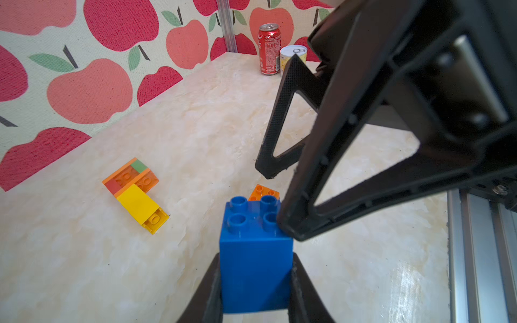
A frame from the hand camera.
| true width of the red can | 61mm |
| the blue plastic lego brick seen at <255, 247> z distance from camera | 76mm |
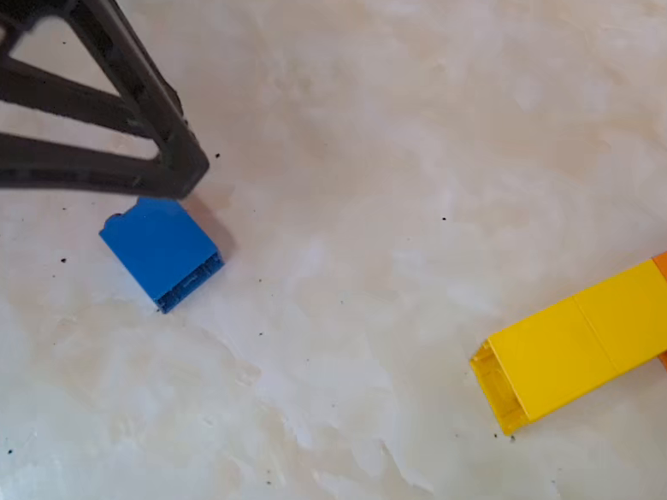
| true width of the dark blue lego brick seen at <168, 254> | 41mm |
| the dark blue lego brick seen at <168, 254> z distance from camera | 234mm |
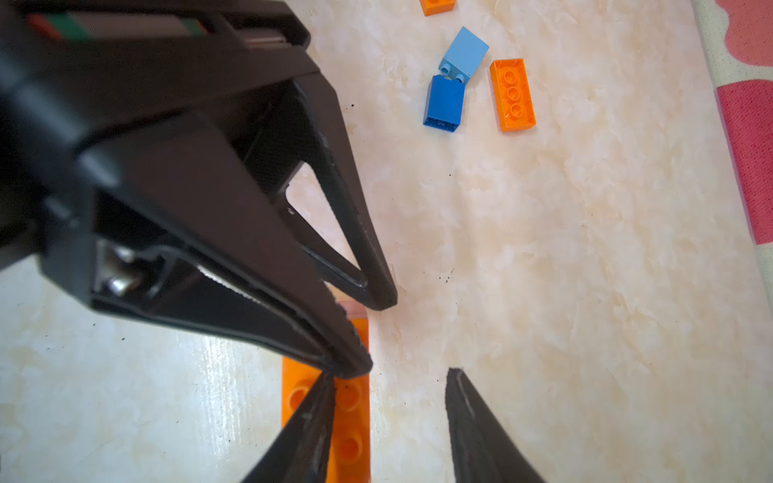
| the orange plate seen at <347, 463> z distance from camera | 96mm |
